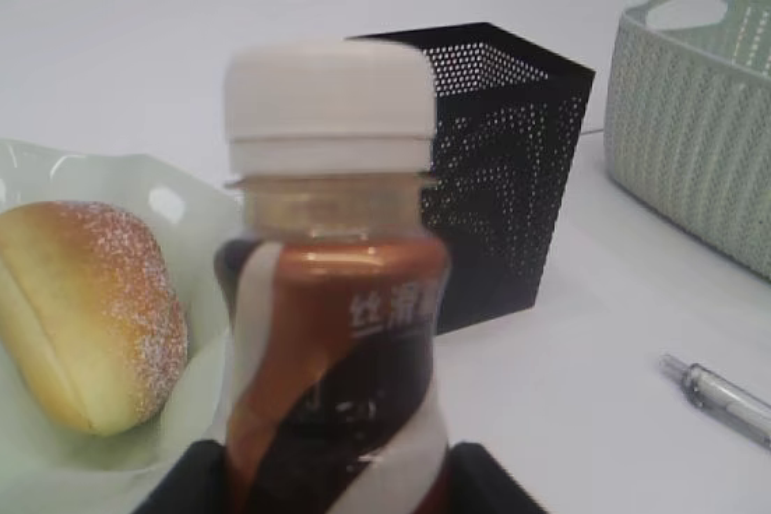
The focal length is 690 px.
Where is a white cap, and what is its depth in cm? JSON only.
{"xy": [313, 108], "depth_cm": 8.7}
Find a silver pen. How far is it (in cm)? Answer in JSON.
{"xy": [707, 390], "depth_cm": 26.9}
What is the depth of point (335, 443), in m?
0.09
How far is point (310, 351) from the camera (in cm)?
9.1
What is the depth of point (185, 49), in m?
0.60
